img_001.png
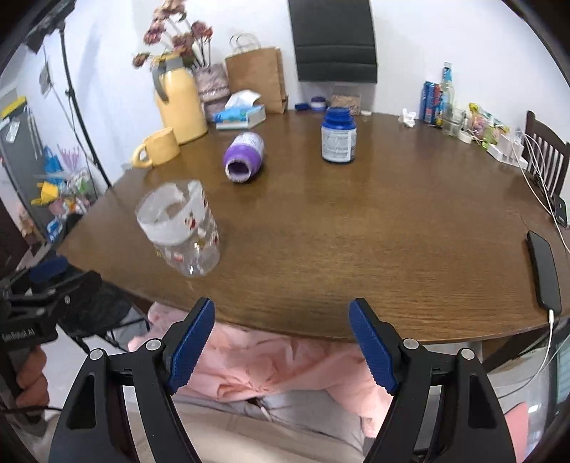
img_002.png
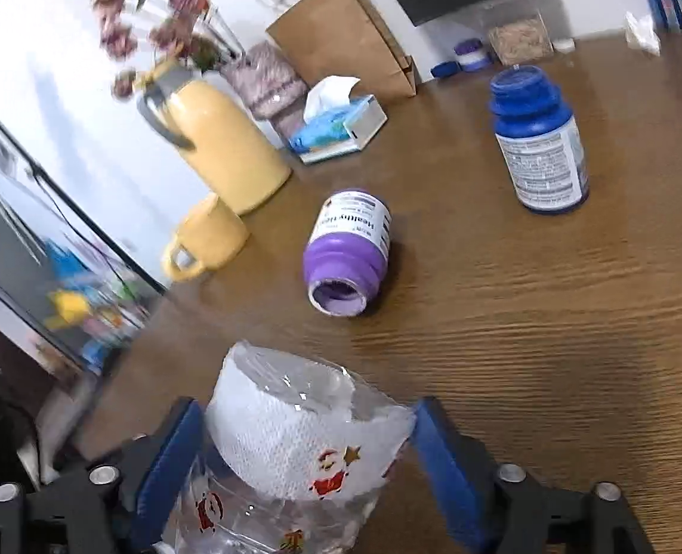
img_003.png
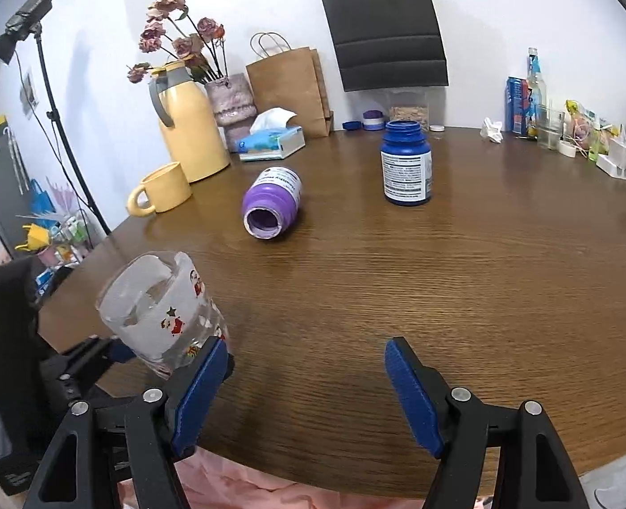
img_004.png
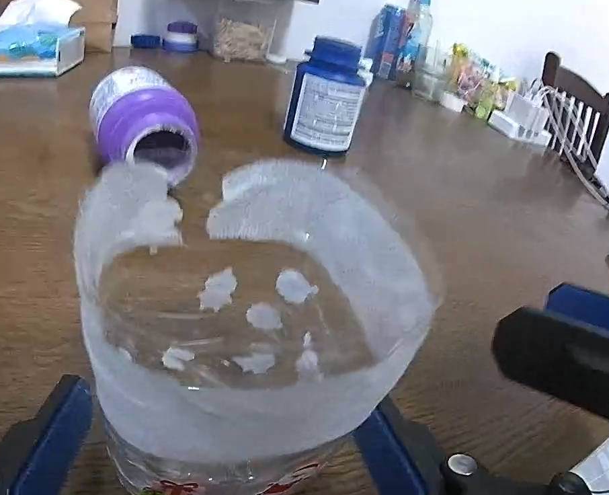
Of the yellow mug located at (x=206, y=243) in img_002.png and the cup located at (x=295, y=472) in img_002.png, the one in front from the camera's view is the cup.
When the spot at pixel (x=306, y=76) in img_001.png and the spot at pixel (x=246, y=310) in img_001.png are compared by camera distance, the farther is the spot at pixel (x=306, y=76) in img_001.png.
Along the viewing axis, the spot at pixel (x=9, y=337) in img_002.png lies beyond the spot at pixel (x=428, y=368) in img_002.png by 225.3 cm.
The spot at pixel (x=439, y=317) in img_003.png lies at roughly 18.9 cm from the camera.
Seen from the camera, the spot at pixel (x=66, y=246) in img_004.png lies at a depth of 18.5 cm.
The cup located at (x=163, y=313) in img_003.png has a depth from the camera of 12.5 cm.
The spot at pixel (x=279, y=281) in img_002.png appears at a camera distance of 39.3 cm.
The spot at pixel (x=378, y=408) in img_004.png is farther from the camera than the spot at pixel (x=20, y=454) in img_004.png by 3.7 cm.
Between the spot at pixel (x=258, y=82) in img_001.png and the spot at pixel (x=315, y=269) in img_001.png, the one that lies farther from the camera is the spot at pixel (x=258, y=82) in img_001.png.
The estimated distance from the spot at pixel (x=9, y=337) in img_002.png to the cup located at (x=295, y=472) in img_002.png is 404.1 cm.
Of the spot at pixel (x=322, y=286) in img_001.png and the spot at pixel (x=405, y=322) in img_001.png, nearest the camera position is the spot at pixel (x=405, y=322) in img_001.png.
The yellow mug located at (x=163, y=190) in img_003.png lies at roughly 47.5 cm from the camera.
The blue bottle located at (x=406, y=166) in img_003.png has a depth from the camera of 29.0 cm.
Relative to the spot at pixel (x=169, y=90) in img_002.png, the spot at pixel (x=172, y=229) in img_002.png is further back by 83.1 cm.
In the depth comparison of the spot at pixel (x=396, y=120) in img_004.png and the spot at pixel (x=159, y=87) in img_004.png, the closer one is the spot at pixel (x=159, y=87) in img_004.png.
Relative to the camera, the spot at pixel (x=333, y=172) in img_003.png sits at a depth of 46.1 cm.
